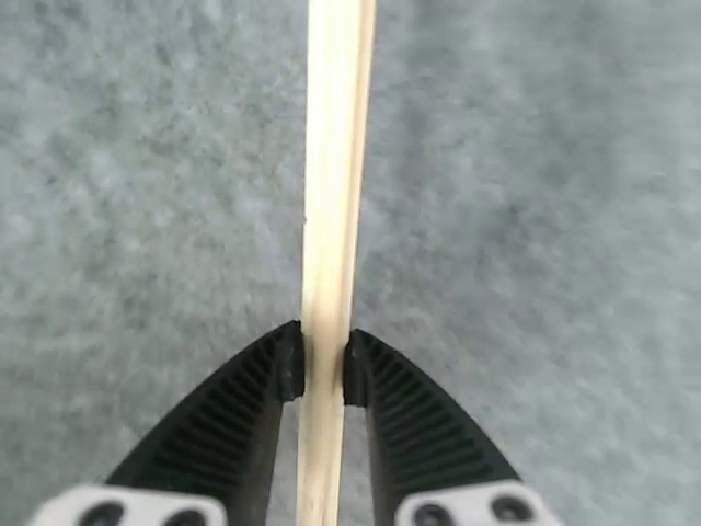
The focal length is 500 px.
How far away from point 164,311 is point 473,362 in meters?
0.125

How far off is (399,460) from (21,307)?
0.139 metres

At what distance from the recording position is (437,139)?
173 millimetres

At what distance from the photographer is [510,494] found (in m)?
0.077

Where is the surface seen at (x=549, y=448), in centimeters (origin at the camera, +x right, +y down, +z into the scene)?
(9.7, 8.7, 23.6)

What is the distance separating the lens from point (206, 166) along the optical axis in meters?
0.159

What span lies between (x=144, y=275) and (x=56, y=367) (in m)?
0.046

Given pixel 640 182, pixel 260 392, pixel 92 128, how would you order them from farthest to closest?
1. pixel 640 182
2. pixel 92 128
3. pixel 260 392

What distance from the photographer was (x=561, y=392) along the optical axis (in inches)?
8.91

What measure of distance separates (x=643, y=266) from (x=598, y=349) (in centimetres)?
4.1

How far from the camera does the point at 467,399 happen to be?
21.6 cm

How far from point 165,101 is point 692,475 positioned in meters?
0.318

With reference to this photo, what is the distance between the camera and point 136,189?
15.8cm

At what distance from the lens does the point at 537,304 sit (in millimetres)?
208

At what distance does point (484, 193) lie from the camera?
18.4 cm

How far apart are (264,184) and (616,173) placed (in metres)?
0.136

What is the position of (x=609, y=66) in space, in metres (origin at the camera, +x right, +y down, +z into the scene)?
(0.095, -0.071, 0.179)

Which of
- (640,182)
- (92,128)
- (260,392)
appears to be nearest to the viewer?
(260,392)

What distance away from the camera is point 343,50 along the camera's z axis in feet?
0.341

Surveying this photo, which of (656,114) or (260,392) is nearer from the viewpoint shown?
(260,392)

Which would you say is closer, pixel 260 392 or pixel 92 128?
pixel 260 392

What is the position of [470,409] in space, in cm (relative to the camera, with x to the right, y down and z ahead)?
(5.6, 6.4, 21.8)
